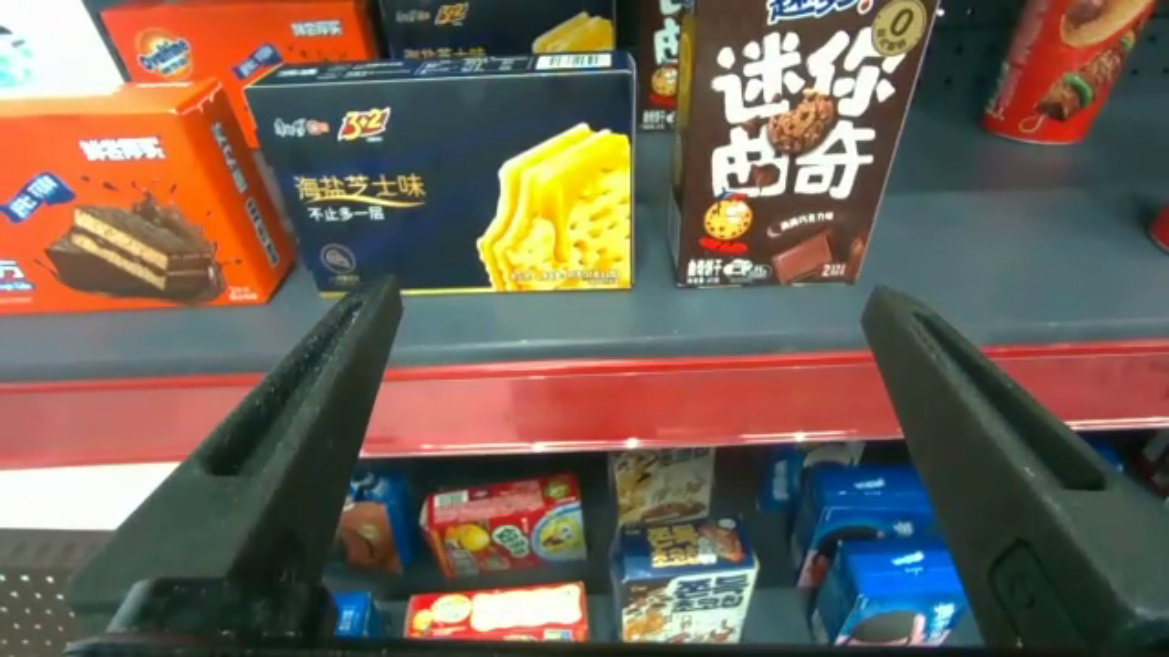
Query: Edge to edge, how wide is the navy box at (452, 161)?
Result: 4.2 inches.
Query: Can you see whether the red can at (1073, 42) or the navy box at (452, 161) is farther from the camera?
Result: The red can.
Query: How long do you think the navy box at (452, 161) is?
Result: 6.3 inches.
